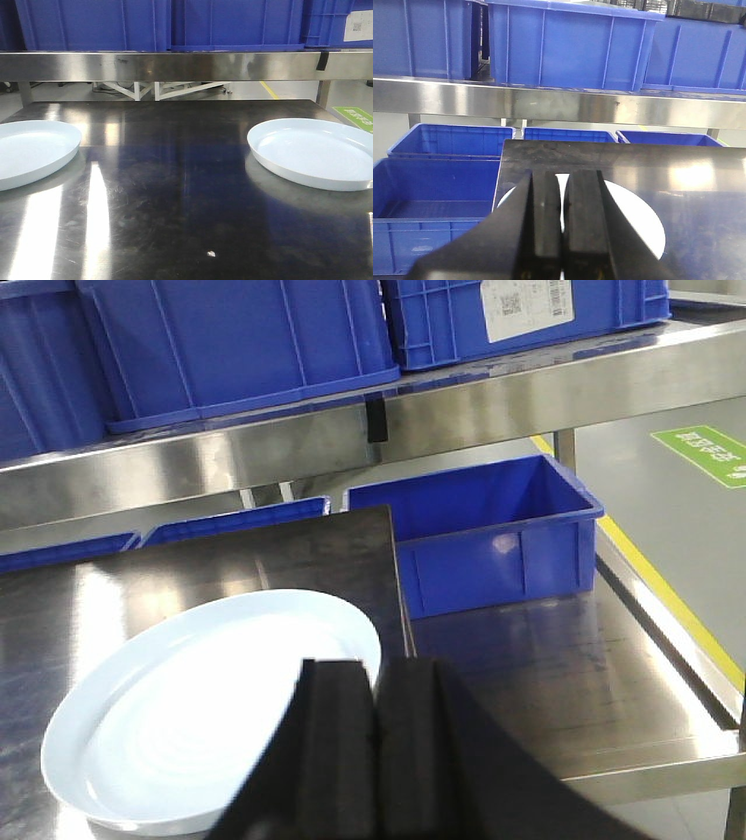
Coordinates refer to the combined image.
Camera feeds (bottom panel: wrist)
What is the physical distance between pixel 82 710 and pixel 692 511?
2.290 metres

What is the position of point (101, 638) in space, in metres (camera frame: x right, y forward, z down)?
(-0.211, 0.450, 0.075)

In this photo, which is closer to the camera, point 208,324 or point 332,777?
point 332,777

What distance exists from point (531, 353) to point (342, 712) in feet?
2.052

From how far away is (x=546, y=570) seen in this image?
3.441ft

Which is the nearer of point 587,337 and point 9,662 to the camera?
point 9,662

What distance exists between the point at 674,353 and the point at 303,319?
0.375 meters

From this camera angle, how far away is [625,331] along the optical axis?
0.694m

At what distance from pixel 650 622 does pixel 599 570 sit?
18.4 centimetres

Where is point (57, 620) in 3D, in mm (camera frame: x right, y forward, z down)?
(-273, 503, 68)

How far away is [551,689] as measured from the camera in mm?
895

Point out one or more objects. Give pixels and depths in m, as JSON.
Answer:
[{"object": "table", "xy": [513, 677], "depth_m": 0.939}]

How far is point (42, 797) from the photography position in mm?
304

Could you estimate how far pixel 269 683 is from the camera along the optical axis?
0.345 meters

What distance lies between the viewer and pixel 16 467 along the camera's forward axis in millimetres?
550

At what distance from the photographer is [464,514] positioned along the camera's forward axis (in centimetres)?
116.7

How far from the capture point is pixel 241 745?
301 millimetres

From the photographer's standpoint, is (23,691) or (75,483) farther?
(75,483)
